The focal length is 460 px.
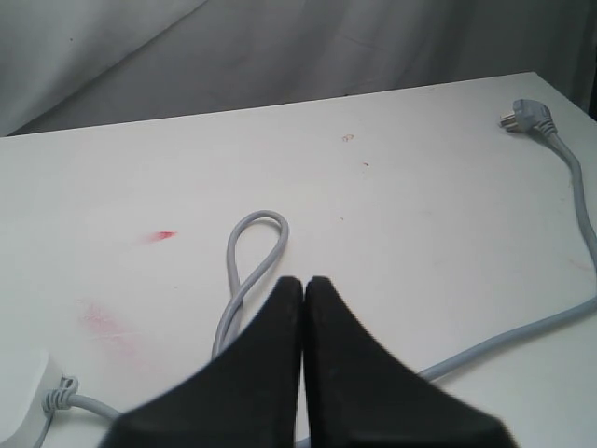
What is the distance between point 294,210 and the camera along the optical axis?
1.473ft

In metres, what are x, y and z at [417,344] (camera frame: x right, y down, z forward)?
(0.079, 0.093, 0.306)

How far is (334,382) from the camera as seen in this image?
6.8cm

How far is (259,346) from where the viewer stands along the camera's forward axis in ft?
0.265

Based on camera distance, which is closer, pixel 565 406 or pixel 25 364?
pixel 565 406

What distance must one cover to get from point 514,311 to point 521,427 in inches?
3.35

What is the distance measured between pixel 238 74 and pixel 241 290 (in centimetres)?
66.4

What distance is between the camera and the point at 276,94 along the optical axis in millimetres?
956

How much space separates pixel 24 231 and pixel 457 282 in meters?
0.421

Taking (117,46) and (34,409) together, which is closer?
(34,409)

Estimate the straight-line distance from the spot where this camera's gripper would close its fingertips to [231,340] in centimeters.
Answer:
22.1

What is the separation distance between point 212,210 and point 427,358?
257mm

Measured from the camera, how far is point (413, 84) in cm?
94.4

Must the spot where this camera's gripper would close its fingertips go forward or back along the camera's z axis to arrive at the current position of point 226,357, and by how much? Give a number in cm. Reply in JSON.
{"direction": "back", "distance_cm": 4.3}

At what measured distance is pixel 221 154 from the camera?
56.5 cm

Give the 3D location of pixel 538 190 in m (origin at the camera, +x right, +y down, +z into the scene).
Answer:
(0.222, -0.012, 0.427)

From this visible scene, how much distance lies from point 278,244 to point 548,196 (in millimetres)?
247

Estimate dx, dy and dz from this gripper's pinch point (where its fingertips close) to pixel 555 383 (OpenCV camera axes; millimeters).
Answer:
(150, 71, 153)

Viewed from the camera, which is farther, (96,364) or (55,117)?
(55,117)

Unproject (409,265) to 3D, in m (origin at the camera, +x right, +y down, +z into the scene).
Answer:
(0.090, 0.049, 0.368)

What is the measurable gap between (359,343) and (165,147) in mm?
556

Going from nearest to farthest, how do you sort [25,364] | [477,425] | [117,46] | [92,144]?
[477,425] → [25,364] → [92,144] → [117,46]

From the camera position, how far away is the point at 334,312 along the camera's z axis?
3.78 inches

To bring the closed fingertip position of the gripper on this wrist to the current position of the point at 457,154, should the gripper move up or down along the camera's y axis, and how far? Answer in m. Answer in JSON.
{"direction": "up", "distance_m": 0.088}

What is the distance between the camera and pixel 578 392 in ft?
0.875

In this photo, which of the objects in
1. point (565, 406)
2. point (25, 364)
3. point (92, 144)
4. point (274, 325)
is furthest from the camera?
point (92, 144)

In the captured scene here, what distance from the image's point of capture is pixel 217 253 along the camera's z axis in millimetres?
409
